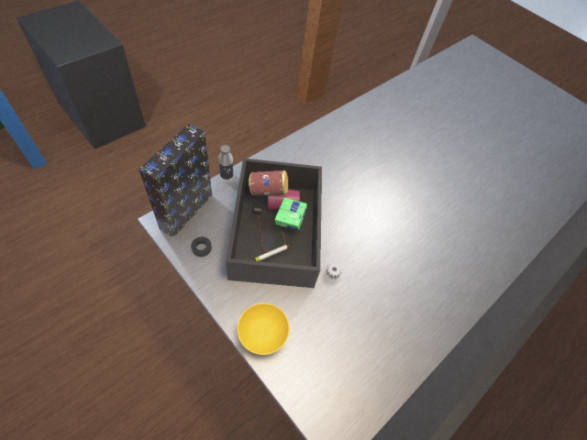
Question: what is distance of the box at (291, 214) to the camera
[1] 121 centimeters
[2] 283 centimeters
[3] 185 centimeters
[4] 432 centimeters
Answer: 1

Question: how far away is the phone at (271, 231) from the camera in this shot
[1] 127 centimeters
[2] 79 centimeters
Answer: 1

Question: Please report the distance between the lens and pixel (13, 363).
[1] 398 centimeters
[2] 185 centimeters
Answer: 2

Question: Tell me the distance between the camera and pixel (266, 329).
[1] 51 centimeters
[2] 24 centimeters
[3] 11 centimeters
[4] 110 centimeters
Answer: 4

Question: Between the phone at (271, 231) and pixel (383, 430), how far is it?
[1] 64 centimeters
[2] 29 centimeters
Answer: 1

